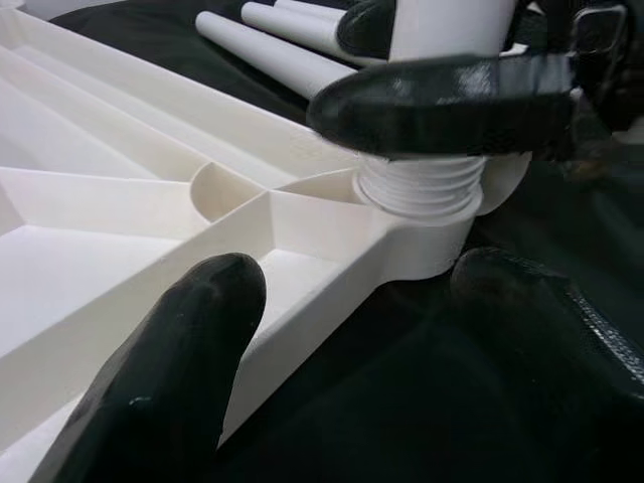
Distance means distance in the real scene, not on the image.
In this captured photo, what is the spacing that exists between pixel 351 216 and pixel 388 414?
0.07 metres

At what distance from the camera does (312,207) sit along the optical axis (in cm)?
16.7

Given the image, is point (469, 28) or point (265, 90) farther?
point (265, 90)

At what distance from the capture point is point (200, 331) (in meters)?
0.07

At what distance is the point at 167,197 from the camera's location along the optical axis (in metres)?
0.18

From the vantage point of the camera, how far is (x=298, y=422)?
0.13 metres

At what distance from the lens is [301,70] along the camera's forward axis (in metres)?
0.28

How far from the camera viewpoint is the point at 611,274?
0.17 meters

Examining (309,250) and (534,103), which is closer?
(534,103)

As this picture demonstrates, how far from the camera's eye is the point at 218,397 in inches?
2.79

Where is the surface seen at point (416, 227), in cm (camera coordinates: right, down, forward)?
(3.4, -0.5, 15.7)

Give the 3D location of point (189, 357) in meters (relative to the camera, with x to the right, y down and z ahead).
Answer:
(-0.021, 0.018, 0.063)

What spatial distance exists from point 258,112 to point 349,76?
0.10 meters

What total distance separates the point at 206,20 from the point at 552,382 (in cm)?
44.3

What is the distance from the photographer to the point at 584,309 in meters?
0.07

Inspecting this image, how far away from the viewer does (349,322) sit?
0.16 m

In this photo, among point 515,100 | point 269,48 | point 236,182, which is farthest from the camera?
point 269,48

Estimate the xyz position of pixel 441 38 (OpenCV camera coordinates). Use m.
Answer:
(0.032, -0.056, 0.112)

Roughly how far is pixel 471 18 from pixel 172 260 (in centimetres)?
12.1

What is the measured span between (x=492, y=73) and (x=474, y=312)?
57mm

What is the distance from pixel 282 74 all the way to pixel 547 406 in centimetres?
28.8

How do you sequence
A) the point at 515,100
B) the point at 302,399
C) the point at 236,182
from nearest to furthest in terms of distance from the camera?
the point at 515,100, the point at 302,399, the point at 236,182
